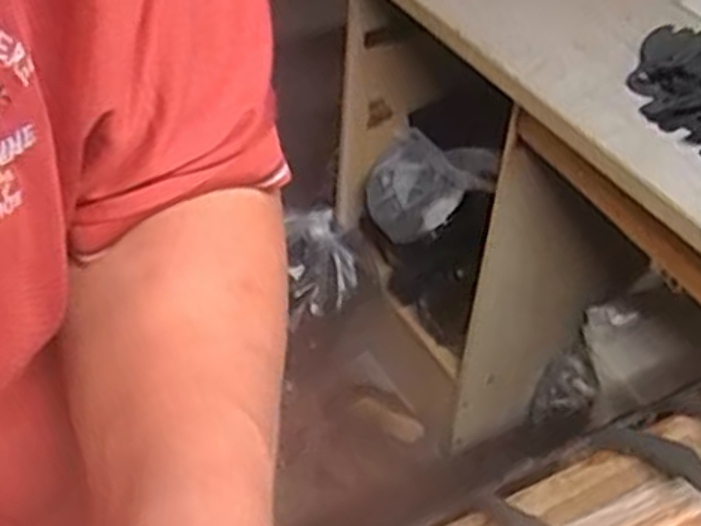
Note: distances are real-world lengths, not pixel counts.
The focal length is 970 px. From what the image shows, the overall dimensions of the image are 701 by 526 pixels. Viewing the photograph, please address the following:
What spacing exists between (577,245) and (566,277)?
67 mm

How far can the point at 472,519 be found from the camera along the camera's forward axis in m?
0.388

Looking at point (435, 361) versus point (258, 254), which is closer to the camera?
point (258, 254)

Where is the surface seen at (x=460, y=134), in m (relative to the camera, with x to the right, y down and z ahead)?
(0.160, -0.186, 1.400)

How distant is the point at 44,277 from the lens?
26.4cm

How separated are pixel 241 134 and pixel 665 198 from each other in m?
0.651

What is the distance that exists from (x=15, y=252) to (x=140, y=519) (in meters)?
0.077

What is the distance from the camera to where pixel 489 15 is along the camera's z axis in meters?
1.138

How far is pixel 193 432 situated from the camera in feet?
0.803

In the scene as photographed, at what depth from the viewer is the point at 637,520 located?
40.6cm

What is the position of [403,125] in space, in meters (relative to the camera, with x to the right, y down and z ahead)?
(0.081, -0.210, 1.474)

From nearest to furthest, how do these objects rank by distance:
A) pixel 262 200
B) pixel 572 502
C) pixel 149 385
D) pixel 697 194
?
pixel 149 385 → pixel 262 200 → pixel 572 502 → pixel 697 194

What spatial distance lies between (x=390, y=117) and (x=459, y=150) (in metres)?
0.132

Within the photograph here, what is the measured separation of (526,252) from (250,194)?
97.7 cm

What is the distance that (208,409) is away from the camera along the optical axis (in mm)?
254

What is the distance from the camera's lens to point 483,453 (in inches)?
62.69

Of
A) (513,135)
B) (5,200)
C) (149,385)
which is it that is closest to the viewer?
(5,200)

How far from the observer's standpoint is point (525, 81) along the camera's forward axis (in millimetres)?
1040

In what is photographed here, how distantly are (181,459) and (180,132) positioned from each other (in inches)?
4.64

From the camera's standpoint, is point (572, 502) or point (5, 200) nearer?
point (5, 200)

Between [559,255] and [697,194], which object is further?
[559,255]

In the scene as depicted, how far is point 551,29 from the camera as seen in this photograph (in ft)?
3.725

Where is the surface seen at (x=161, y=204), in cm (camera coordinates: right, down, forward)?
(-6.4, -2.0, 33.1)
